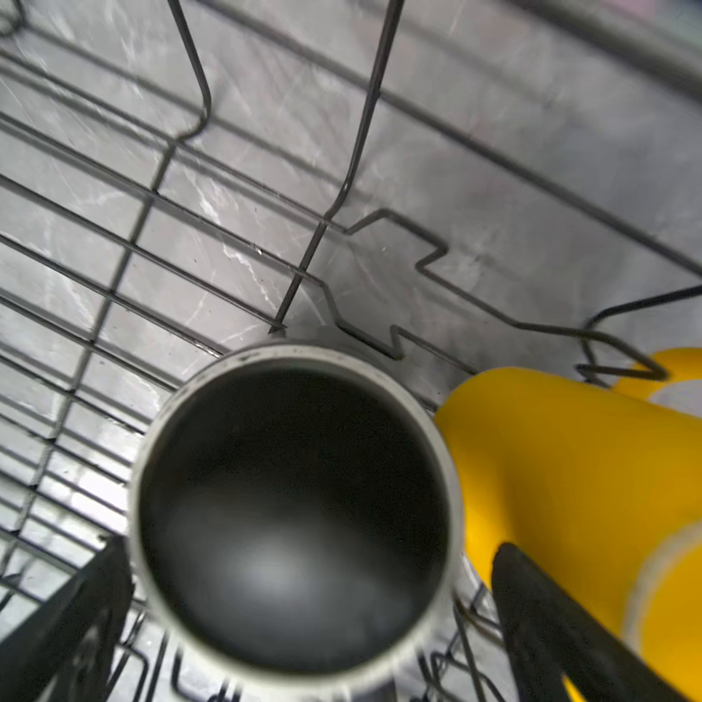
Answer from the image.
Operator: If the tipped yellow mug at <600, 474> is nudged a bit to the left in the camera view, does the horizontal gap between it and the black mug at <293, 510> shrink?
Robot: Yes
Operator: To swap the black mug at <293, 510> and the tipped yellow mug at <600, 474>, which way should someone at the camera slide the tipped yellow mug at <600, 474>, left or right?
Robot: Left
